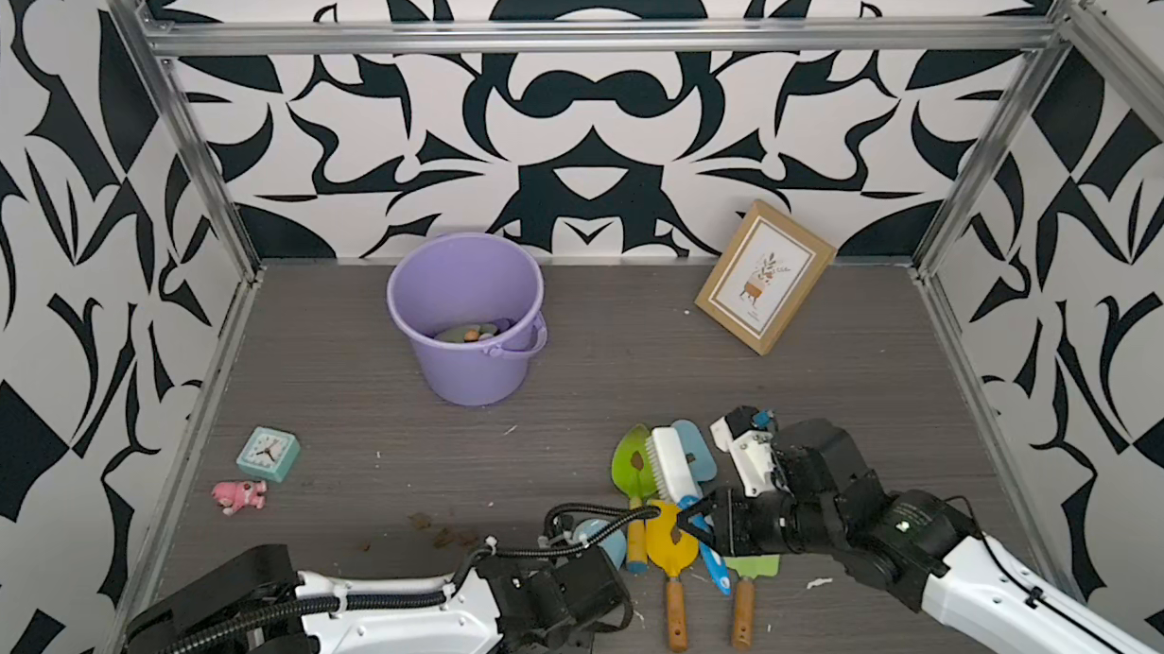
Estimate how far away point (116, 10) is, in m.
0.897
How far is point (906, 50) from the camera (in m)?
0.983
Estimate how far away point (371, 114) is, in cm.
104.8
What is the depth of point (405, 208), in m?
1.183
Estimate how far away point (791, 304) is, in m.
1.055
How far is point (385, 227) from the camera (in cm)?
121.3
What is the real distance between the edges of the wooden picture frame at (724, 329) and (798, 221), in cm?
19.7
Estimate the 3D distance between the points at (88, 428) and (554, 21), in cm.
77.8
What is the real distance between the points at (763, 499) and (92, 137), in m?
0.877
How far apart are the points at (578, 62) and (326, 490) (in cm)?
67.9
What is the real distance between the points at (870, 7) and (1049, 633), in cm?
78.1
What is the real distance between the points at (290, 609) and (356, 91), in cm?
76.7
